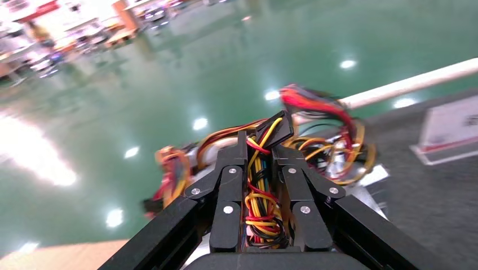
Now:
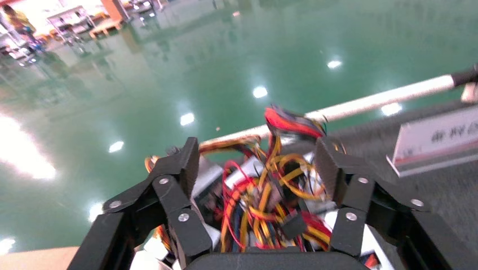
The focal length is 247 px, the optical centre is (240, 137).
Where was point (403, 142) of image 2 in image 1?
[431, 127]
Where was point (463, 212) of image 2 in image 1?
out of view
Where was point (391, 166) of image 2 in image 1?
[418, 155]
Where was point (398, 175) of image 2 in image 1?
[429, 164]
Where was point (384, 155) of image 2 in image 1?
[408, 145]
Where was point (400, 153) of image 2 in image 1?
[430, 140]
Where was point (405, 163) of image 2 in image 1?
[437, 151]
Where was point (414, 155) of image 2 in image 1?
[447, 142]
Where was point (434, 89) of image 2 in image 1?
[464, 72]
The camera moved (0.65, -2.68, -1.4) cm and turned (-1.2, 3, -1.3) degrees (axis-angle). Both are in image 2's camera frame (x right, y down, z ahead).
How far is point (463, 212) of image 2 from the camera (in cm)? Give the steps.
In image 1: out of view, so can't triangulate
Estimated depth ≈ 39.1 cm
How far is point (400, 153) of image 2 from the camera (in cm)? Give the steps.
In image 1: (430, 140)
Lens distortion: small
Without the rotation = (430, 140) rotated by (1.2, -3, 1.3) degrees = (410, 139)
Disparity in y = 139 - 153 = -14 px
Pixels from centre = 139 - 137 = 2 px
Depth = (focal length * move down - pixels from centre * move ahead) / disparity = (247 * (-2.68) - 2 * (-1.4)) / (-14) = (-661.96 - (-2.8)) / (-14) = -659.16 / (-14) = 47.1 cm
